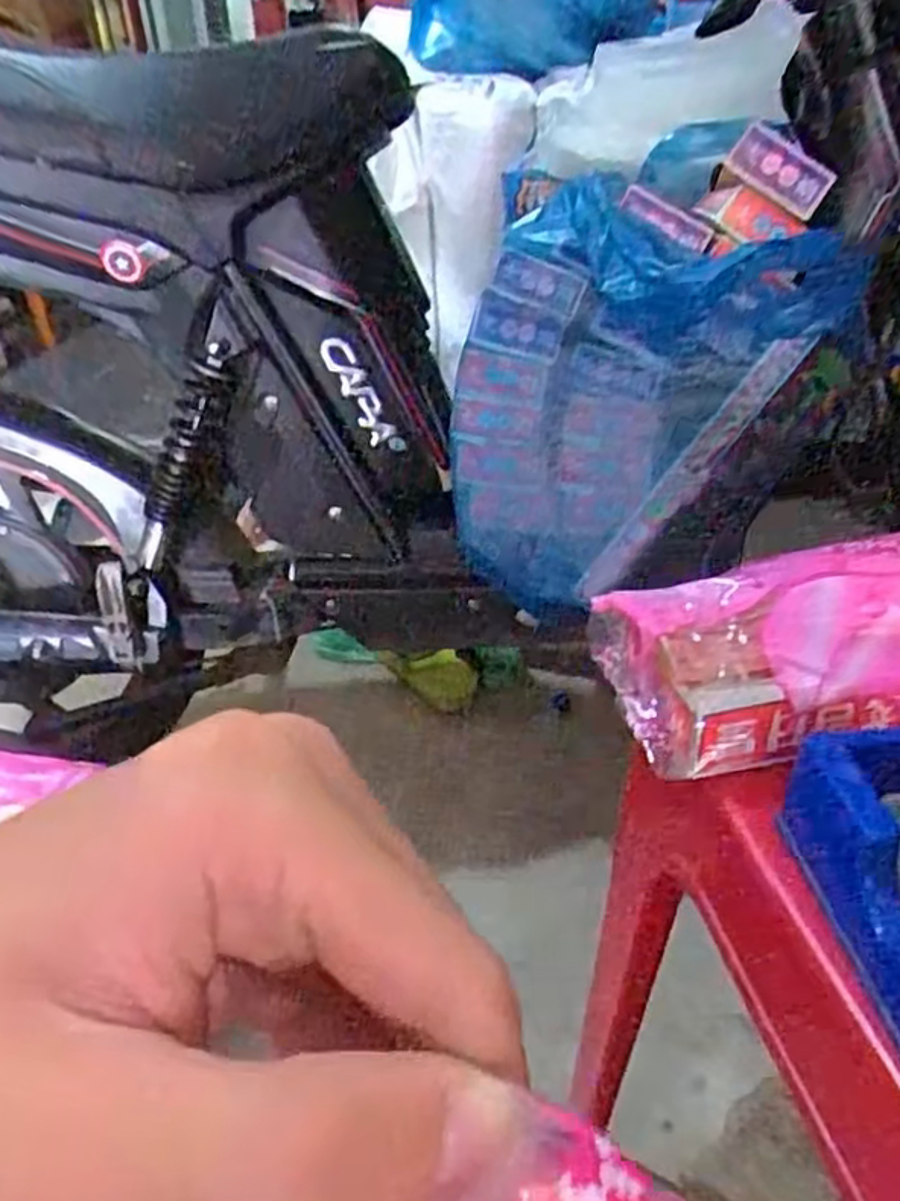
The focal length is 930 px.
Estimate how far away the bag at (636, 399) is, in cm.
85.8
